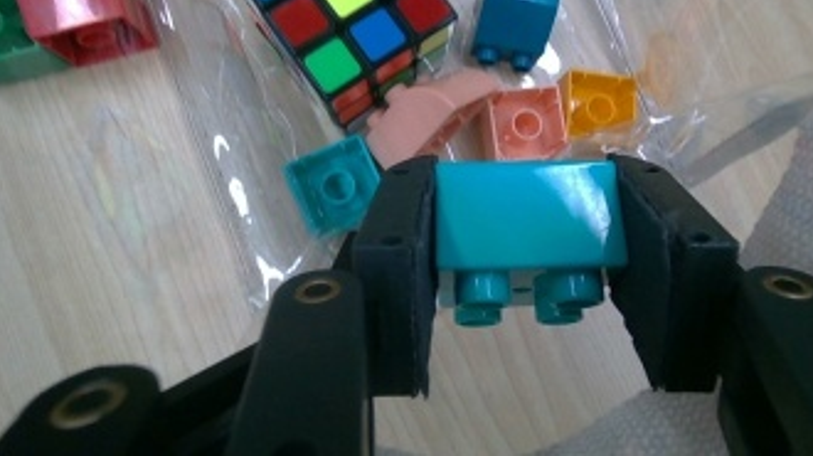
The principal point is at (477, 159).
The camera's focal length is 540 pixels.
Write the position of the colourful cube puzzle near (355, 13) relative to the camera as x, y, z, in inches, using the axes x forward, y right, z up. (7.1, -1.6, 2.0)
